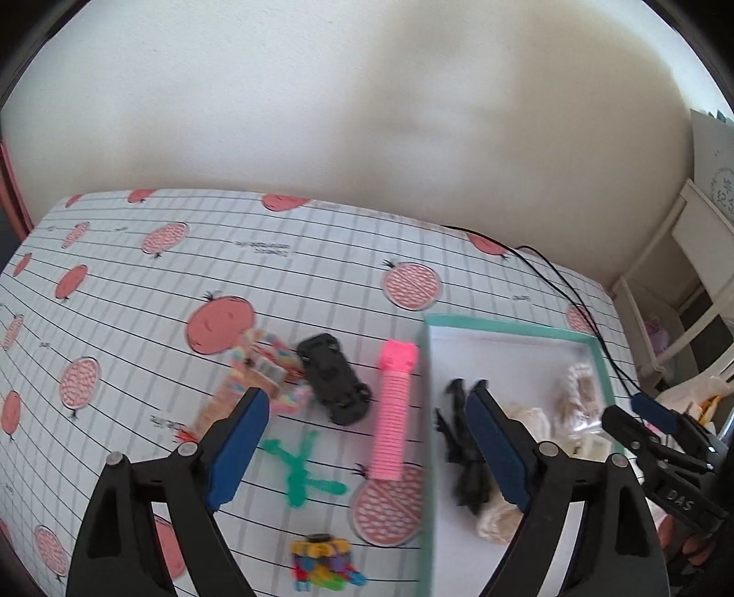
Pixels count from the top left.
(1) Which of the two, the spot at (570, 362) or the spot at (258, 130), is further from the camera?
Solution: The spot at (258, 130).
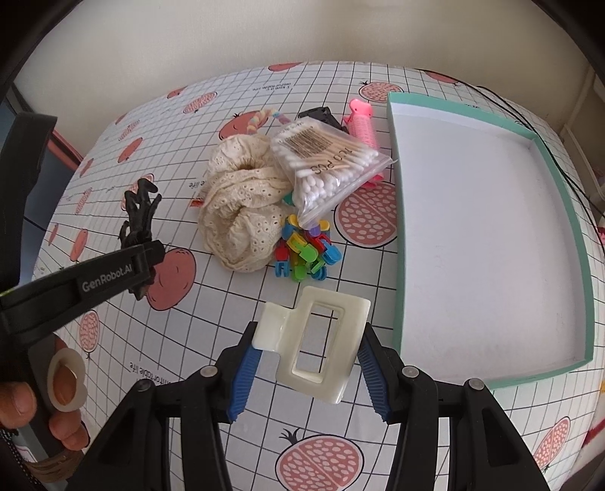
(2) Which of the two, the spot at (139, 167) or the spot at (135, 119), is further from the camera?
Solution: The spot at (135, 119).
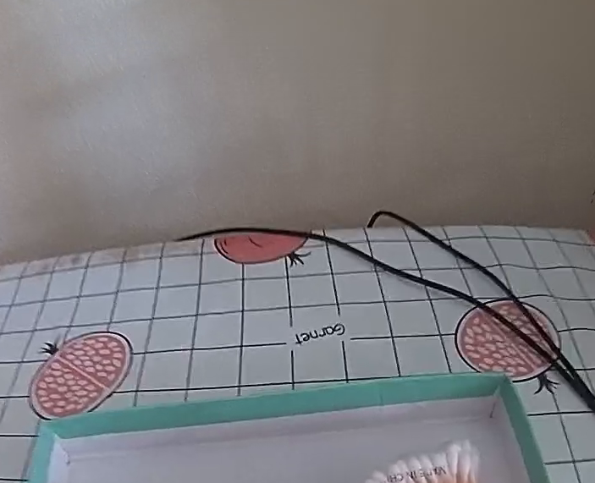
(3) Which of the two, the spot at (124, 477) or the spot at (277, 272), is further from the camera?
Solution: The spot at (277, 272).
